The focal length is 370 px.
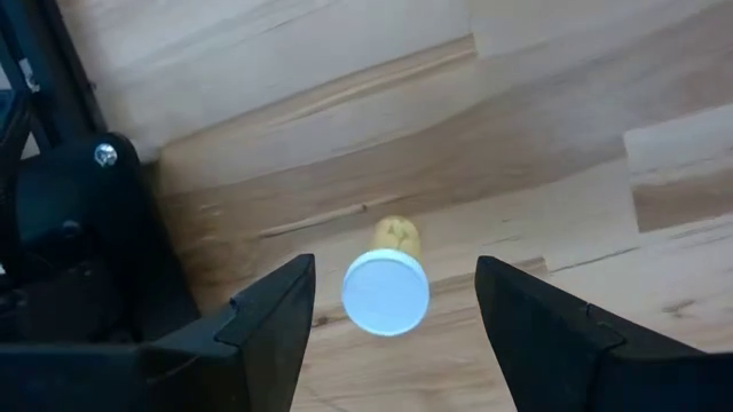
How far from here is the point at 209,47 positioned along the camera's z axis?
178 millimetres

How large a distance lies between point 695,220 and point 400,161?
0.131m

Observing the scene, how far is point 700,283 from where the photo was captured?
165 mm

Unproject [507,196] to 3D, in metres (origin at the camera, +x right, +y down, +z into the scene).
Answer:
(0.064, -0.006, 0.171)

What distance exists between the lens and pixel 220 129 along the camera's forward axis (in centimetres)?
18.5

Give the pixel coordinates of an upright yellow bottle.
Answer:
[387,285]

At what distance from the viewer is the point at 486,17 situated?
6.16 inches

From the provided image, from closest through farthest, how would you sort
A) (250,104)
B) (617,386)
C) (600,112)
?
(617,386), (600,112), (250,104)

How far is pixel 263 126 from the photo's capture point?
182 millimetres

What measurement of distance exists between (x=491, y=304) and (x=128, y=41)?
0.203 metres

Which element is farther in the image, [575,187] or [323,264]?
[323,264]

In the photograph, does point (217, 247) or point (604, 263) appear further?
point (217, 247)

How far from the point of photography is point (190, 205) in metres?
0.197

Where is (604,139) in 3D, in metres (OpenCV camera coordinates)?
(0.102, -0.030, 0.159)

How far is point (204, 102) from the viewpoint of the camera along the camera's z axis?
0.603 ft

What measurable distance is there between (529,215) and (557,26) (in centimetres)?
8.1

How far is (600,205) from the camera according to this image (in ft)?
0.542

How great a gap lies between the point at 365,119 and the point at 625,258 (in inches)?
5.33
